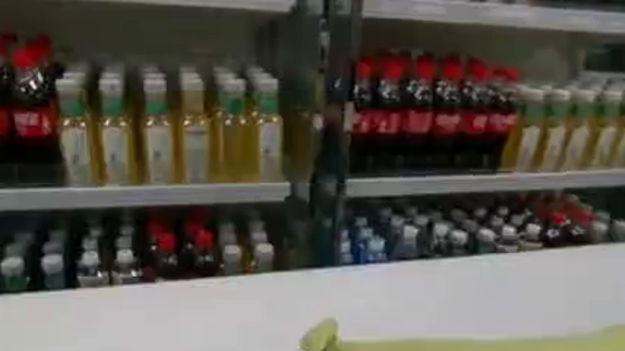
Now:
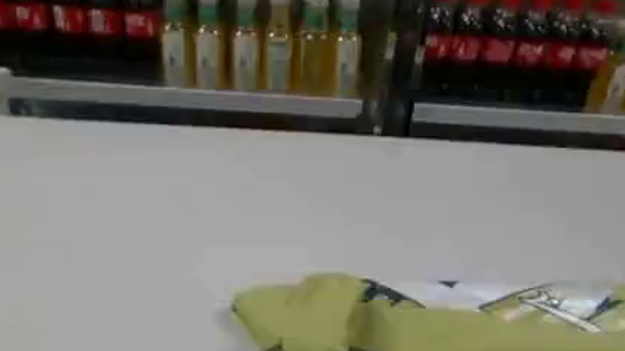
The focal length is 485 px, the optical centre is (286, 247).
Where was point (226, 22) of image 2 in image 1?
[134, 112]
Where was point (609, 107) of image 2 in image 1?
[522, 166]
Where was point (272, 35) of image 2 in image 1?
[187, 124]
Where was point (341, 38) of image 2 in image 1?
[262, 121]
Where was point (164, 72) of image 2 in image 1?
[67, 171]
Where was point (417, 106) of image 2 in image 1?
[348, 182]
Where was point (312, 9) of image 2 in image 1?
[228, 93]
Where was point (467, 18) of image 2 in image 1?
[385, 91]
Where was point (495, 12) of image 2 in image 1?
[410, 84]
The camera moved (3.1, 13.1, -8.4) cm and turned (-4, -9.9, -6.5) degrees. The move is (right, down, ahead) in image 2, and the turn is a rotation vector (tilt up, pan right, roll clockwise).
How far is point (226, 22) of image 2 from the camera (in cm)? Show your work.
Match in image 1: (134, 112)
Lens distortion: small
With the camera's turn undone = (134, 112) rotated by (4, 9.9, 6.5) degrees = (237, 69)
Shift in y = 69 − 22 = 47 px
Pixels from centre = 69 − 247 = -178 px
Depth = (focal length × move down − pixels from centre × move ahead) ÷ shift = (485 × 13.1 − (-178) × (-8.4)) ÷ 47 = (6353.5 − 1495.2) ÷ 47 = 4858.3 ÷ 47 = 103.4 cm
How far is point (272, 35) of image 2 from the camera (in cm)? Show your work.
Match in image 1: (187, 124)
Lens distortion: small
With the camera's turn undone = (187, 124) rotated by (4, 9.9, 6.5) degrees = (287, 84)
Shift in y = 84 − 35 = 49 px
Pixels from centre = 84 − 247 = -163 px
Depth = (focal length × move down − pixels from centre × move ahead) ÷ shift = (485 × 13.1 − (-163) × (-8.4)) ÷ 49 = (6353.5 − 1369.2) ÷ 49 = 4984.3 ÷ 49 = 101.7 cm
